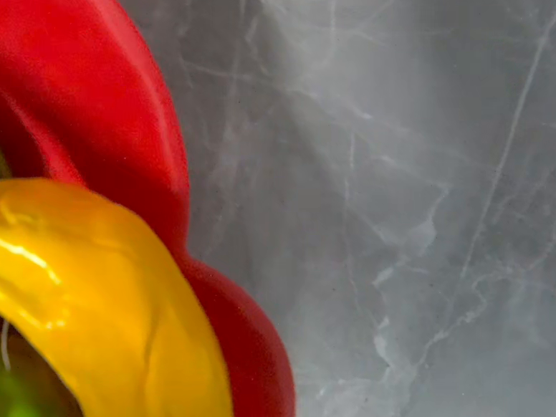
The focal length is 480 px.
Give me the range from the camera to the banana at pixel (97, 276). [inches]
Around 2.7 inches
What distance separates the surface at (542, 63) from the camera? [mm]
Around 173 millimeters
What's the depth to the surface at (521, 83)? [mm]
Around 172 millimeters
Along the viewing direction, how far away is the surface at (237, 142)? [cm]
Around 14.1 centimeters
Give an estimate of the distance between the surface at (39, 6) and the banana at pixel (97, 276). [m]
Around 0.041 meters
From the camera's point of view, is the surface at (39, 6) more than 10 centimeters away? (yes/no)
No
